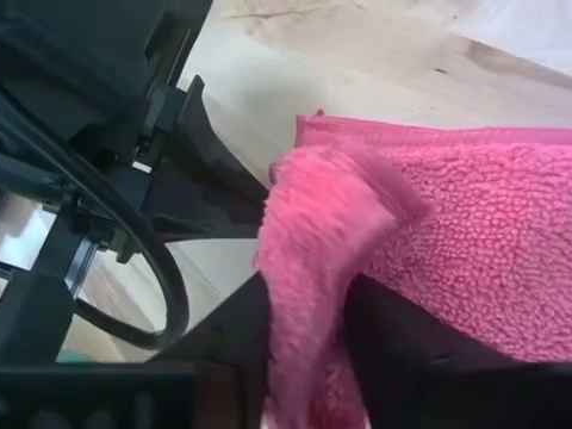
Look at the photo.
Prompt: The surface at column 268, row 268 is how far from the surface at column 161, row 236?
[1] 13.7 cm
[2] 22.9 cm
[3] 38.1 cm
[4] 8.2 cm
Response: [4]

Prompt: Let me know whether the surface at column 184, row 135 is farther from the camera than 6.2 cm.
[1] No
[2] Yes
Response: [2]

Prompt: What's the z-distance of the surface at column 268, row 268 from the camera?
[1] 4.9 cm
[2] 9.4 cm
Response: [2]

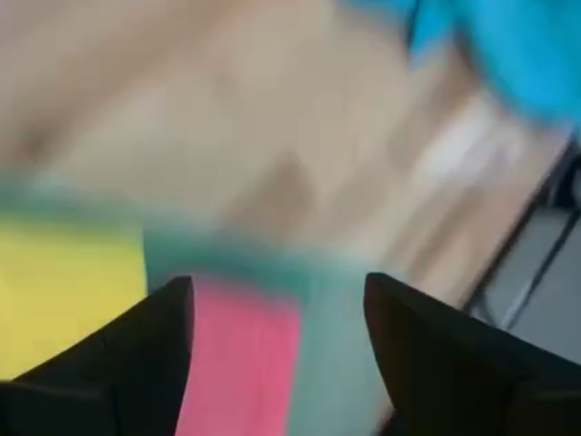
Prompt: The surface at column 120, row 225 is how far from the surface at column 89, row 129?
[1] 2.4 cm
[2] 25.0 cm
[3] 11.5 cm
[4] 5.3 cm
Response: [4]

Prompt: Let me know whether the surface at column 192, row 167 is farther from the camera than 10 cm.
[1] Yes
[2] No
Response: [1]

Prompt: What's the z-distance of the surface at column 309, row 402 from the camera?
[1] 33.0 cm
[2] 22.0 cm
[3] 14.7 cm
[4] 49.4 cm
Response: [1]

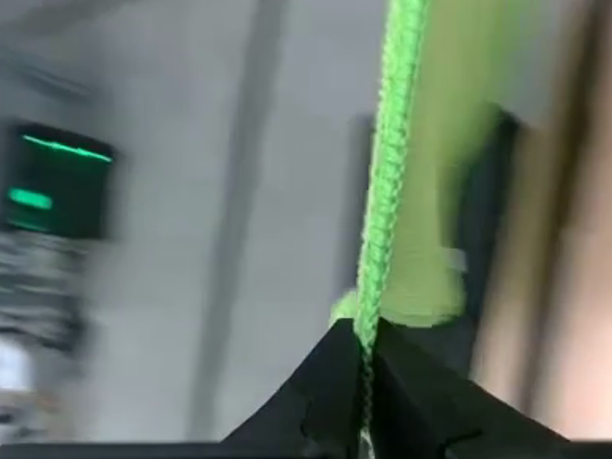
Prompt: The surface at column 38, row 110 is how far from the surface at column 30, row 2?
[1] 48.1 cm
[2] 123.0 cm
[3] 76.9 cm
Response: [2]

Prompt: Let me know whether the surface at column 312, row 67 is farther from the camera than 300 cm.
[1] Yes
[2] No
Response: [2]

Prompt: What's the z-distance of the surface at column 38, row 110 from the camera?
[1] 811.7 cm
[2] 483.9 cm
[3] 1361.7 cm
[4] 288.4 cm
Response: [4]

